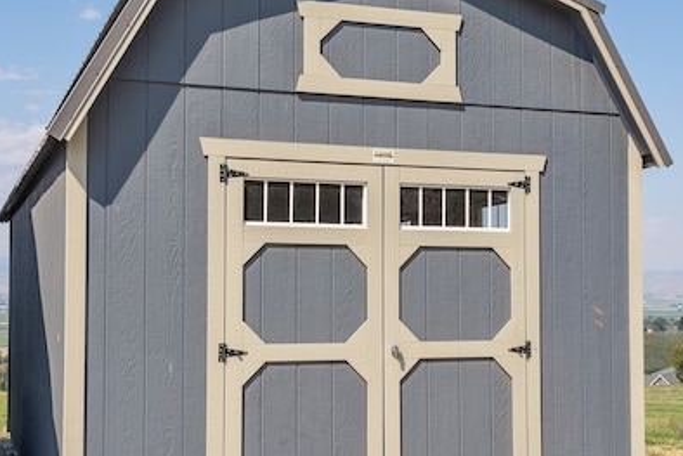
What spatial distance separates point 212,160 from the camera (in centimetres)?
598

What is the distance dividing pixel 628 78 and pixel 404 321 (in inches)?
88.8

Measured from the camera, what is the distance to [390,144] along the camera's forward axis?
6.31m

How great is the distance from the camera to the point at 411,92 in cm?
635

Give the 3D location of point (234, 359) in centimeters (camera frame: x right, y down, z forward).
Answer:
(-64, 79, 592)

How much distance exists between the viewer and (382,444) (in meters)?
6.15

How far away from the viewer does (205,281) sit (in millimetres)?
5926

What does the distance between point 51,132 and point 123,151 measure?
419 mm

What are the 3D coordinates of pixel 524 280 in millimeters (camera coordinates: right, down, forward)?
(1209, 343, 6502)

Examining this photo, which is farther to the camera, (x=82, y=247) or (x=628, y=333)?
(x=628, y=333)

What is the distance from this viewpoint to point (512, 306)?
6476mm

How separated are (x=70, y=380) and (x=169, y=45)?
6.70 feet

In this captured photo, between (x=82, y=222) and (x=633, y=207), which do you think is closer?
(x=82, y=222)

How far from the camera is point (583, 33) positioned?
266 inches

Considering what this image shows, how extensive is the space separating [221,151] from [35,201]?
9.08ft

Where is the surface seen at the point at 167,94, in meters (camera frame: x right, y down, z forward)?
(-1.03, -0.79, 5.95)

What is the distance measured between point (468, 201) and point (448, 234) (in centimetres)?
28

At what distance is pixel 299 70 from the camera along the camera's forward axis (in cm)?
618

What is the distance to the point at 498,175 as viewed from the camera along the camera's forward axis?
6.50 meters

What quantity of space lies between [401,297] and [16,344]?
17.0ft
